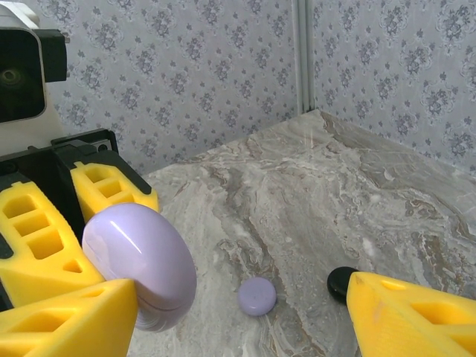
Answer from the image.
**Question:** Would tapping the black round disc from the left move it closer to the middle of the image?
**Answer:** No.

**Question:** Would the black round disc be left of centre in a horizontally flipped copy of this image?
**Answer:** Yes.

